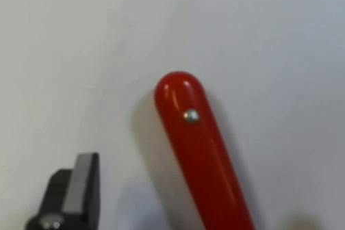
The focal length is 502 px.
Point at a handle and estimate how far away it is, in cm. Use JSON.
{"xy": [208, 171], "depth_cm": 16.7}
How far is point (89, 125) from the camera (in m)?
0.178
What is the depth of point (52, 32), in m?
0.182
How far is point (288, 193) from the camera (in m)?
0.175
